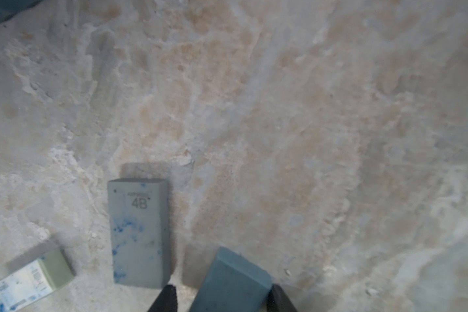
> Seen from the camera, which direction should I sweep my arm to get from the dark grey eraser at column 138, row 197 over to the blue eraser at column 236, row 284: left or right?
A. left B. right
B
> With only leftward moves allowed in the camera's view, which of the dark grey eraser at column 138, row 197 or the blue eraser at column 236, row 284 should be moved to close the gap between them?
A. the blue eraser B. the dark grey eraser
A
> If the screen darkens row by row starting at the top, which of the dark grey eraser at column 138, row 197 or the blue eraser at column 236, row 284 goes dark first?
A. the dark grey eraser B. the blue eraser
A
